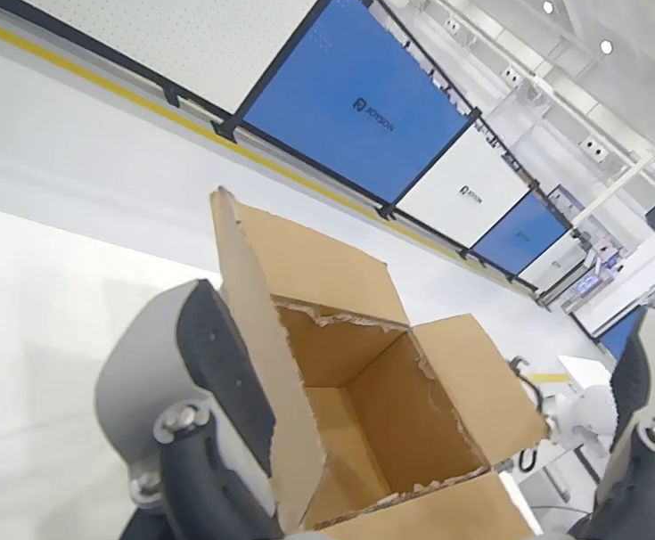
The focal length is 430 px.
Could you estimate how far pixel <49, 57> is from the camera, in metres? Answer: 2.04m
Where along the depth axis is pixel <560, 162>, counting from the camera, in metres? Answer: 5.89m
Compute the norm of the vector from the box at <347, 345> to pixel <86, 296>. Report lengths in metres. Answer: 0.31m
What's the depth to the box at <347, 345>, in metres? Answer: 0.60m
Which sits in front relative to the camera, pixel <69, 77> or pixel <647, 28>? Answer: pixel <69, 77>
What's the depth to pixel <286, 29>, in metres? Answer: 2.34m
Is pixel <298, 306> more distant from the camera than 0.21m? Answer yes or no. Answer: yes
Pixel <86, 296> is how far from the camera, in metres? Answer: 0.54m
